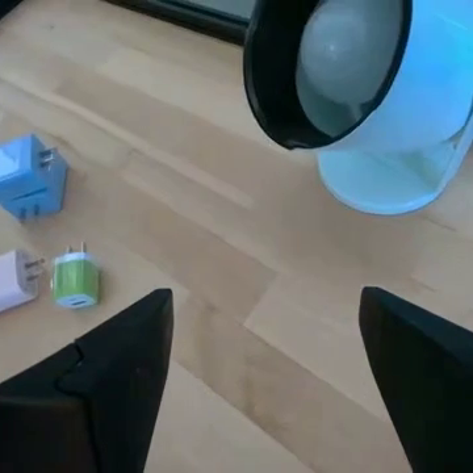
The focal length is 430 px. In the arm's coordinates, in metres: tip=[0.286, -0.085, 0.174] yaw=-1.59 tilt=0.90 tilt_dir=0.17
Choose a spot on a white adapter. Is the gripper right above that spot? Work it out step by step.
White adapter: pixel (4, 276)
Where the gripper would land: (318, 408)
Offset right in the image ≈ -0.233 m
Offset up in the image ≈ 0.098 m
Image right, in the arm's axes = (cos(yaw), sin(yaw)) = (cos(-1.59), sin(-1.59)) = (-0.019, -1.000)
Image up, in the arm's axes = (-sin(yaw), cos(yaw)) = (1.000, -0.019)
Move = offset right × image right + offset up × image up = -0.233 × (-0.019, -1.000) + 0.098 × (1.000, -0.019) = (0.102, 0.231) m
Target = tip + move = (0.286, -0.085) + (0.102, 0.231) = (0.388, 0.146) m
Distance to move = √(0.102² + 0.231²) = 0.253 m
Lined up (within 0.02 m)? 0.253 ≥ 0.02, so no
